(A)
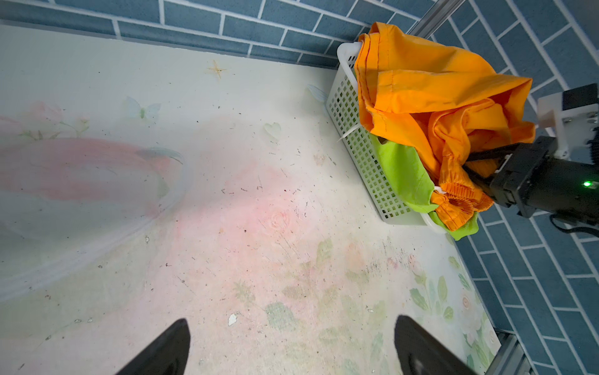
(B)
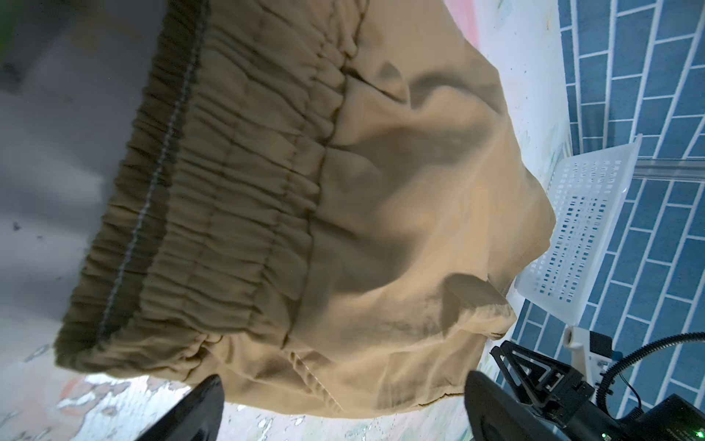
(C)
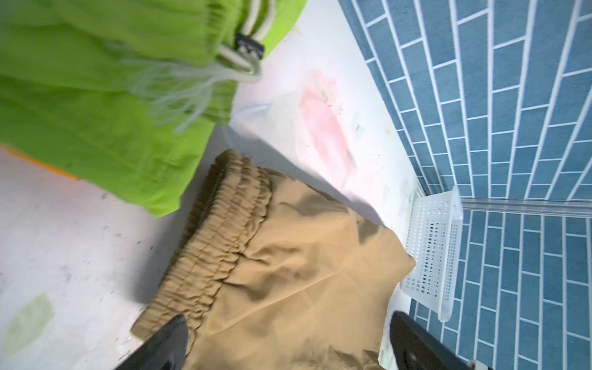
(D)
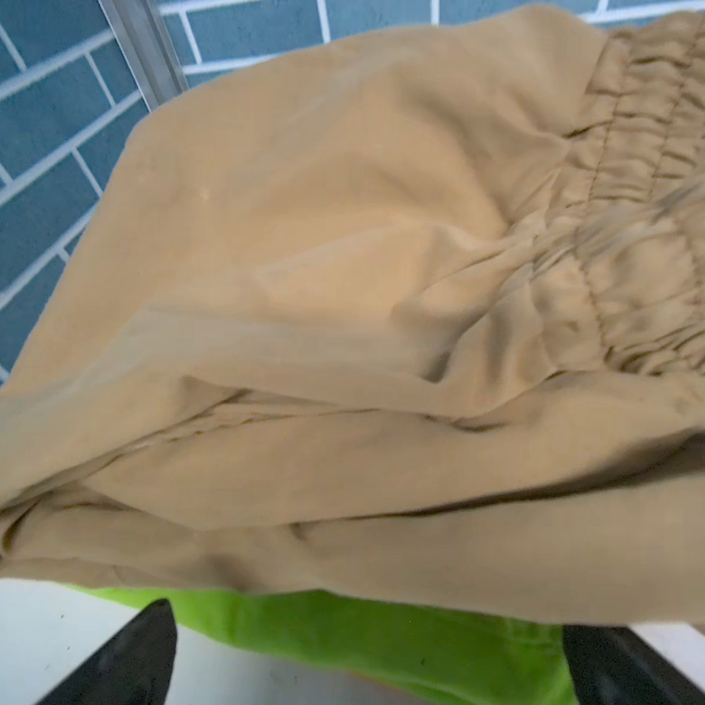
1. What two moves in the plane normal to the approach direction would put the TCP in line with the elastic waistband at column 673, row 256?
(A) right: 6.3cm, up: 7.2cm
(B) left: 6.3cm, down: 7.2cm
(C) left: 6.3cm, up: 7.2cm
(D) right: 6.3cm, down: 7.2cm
A
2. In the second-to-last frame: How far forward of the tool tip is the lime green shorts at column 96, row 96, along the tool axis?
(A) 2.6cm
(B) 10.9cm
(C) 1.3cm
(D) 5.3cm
D
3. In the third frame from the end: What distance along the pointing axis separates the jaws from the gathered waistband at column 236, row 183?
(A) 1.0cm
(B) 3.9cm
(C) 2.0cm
B
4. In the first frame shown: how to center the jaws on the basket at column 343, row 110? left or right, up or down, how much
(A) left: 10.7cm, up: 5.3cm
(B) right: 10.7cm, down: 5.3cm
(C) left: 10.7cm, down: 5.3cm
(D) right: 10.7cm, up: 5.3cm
D
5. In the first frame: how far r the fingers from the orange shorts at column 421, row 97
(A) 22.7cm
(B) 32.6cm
B
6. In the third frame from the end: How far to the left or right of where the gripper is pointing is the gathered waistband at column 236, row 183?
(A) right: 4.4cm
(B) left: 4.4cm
B
